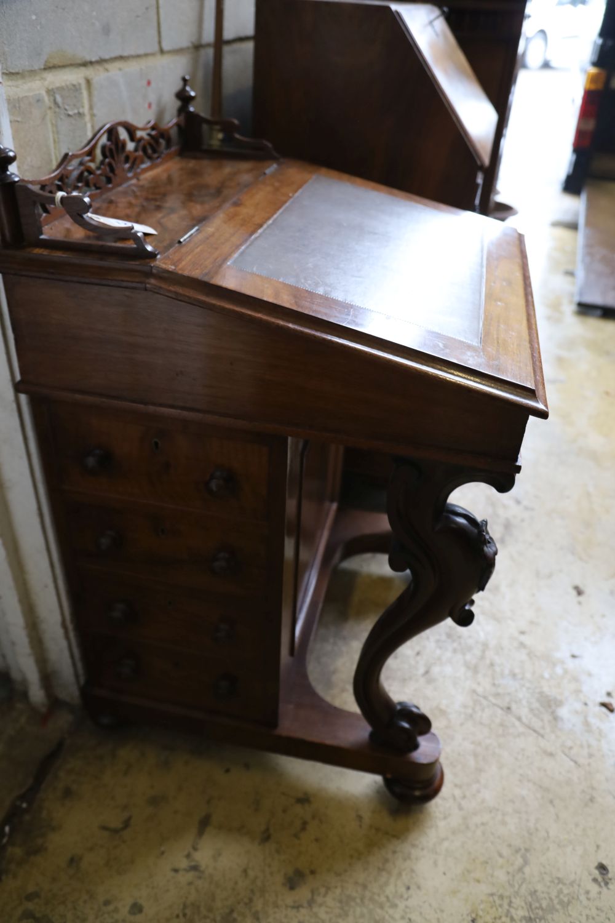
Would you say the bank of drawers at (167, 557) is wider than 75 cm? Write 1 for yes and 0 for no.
0
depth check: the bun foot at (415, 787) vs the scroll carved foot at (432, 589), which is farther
the bun foot
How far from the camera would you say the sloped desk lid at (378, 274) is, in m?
1.182 m
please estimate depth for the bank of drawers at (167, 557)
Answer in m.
1.319 m
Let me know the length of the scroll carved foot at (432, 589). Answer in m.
0.405 m
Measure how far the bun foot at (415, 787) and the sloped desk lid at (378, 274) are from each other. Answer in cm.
75.6 cm
